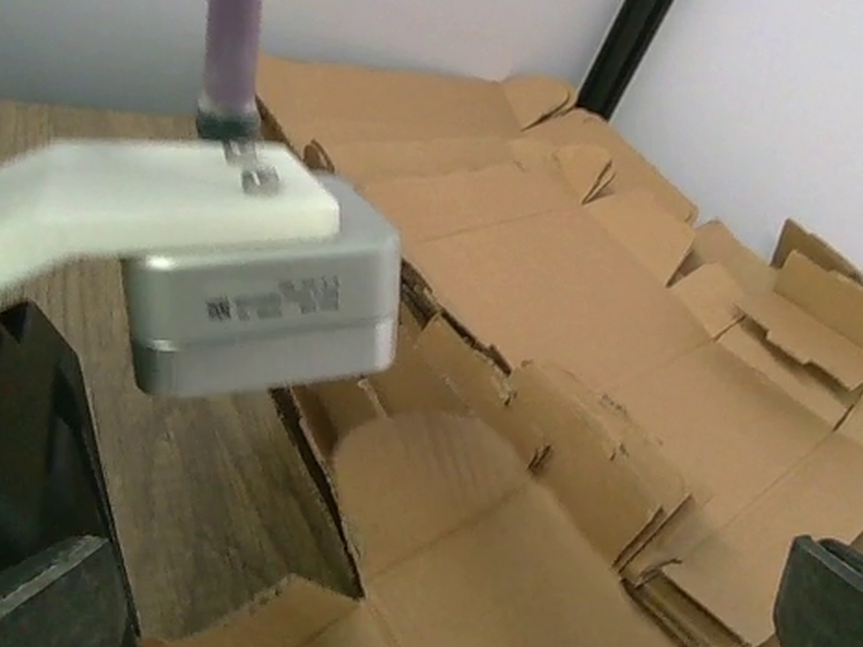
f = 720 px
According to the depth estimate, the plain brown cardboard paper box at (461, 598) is 19 centimetres from the camera.
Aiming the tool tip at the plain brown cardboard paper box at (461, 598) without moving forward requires 0 centimetres right and 8 centimetres down.
